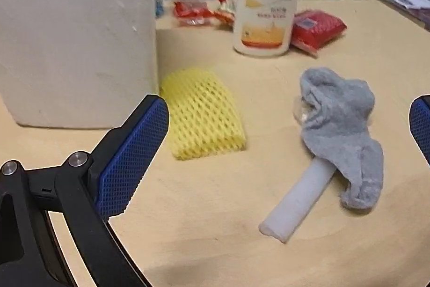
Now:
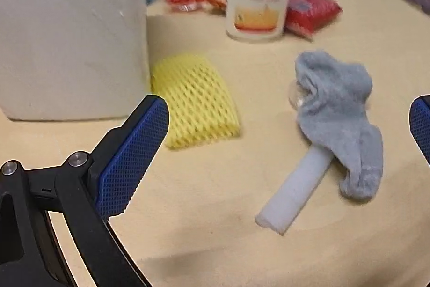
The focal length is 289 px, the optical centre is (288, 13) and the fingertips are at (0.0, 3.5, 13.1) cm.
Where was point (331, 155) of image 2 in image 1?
[333, 168]
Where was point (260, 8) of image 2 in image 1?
[267, 25]
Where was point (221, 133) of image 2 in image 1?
[227, 146]
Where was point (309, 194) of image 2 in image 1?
[311, 205]
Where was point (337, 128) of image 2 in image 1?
[340, 143]
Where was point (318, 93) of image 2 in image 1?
[322, 109]
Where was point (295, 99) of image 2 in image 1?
[300, 114]
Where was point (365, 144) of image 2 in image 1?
[366, 158]
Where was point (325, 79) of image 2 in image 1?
[329, 95]
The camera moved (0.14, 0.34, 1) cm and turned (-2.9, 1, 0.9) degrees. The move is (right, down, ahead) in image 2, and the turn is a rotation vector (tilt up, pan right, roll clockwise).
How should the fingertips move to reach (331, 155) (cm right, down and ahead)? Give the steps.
Match in image 1: (333, 168)
Lens distortion: too large to triangulate
Depth ≈ 22.6 cm
Right of the camera ≈ 3.7 cm
Down from the camera ≈ 12.2 cm
From the fingertips = (right, down, depth) - fingertips = (3.7, 12.2, 22.6) - (0.0, 3.5, 13.1) = (3.7, 8.7, 9.5) cm
Between the fingers? no
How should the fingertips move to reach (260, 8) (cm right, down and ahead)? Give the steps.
Match in image 1: (267, 25)
Lens distortion: small
With the camera's turn undone = (267, 25) rotated by (2.9, -1, -0.9) degrees = (262, 11)
Parallax in y = 11 - 8 = 3 px, too small to triangulate
Depth ≈ 36.8 cm
Right of the camera = (x - centre x) · depth / focal length = (260 - 288) · 36.8 / 289 = -3.6 cm
Down from the camera = (y - centre y) · depth / focal length = (8 - 13) · 36.8 / 289 = -0.6 cm
From the fingertips = (right, down, depth) - fingertips = (-3.6, -0.6, 36.8) - (0.0, 3.5, 13.1) = (-3.6, -4.1, 23.7) cm
Between the fingers? no
